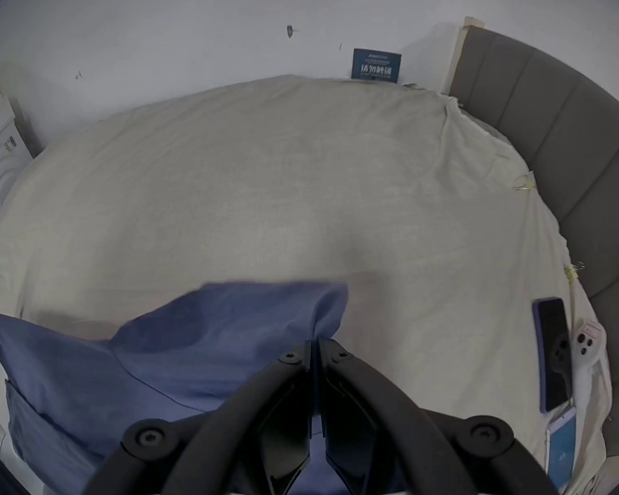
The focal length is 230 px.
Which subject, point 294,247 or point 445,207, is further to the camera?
point 445,207

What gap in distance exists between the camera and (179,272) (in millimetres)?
264

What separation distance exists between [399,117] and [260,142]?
32.5cm

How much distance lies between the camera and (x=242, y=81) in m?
0.697

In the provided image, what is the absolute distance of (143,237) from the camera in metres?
0.291

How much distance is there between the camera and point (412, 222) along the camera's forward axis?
0.293 meters

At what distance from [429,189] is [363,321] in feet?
0.764

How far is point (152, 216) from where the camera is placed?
12.30 inches

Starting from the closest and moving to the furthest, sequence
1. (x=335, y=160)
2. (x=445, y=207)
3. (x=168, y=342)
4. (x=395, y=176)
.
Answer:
(x=168, y=342), (x=445, y=207), (x=395, y=176), (x=335, y=160)

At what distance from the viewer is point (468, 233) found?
279 millimetres

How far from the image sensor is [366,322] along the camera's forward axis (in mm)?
231

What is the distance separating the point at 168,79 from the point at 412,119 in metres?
0.889

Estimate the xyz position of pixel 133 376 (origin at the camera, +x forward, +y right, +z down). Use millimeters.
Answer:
(187, -200, 147)

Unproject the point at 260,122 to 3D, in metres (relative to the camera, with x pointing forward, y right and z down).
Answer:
(0.455, -0.110, -0.273)

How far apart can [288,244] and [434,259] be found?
0.602 ft

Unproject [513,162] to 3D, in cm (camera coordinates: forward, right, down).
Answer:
(33.2, 41.8, -17.2)

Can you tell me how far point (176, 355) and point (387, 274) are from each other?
0.823 feet

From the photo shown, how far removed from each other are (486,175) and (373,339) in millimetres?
378

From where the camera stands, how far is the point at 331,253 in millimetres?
274

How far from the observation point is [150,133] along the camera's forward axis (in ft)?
1.554

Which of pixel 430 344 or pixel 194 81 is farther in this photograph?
pixel 194 81

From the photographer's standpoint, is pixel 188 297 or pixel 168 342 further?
pixel 188 297

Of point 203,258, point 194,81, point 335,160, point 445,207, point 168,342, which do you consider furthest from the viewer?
point 194,81
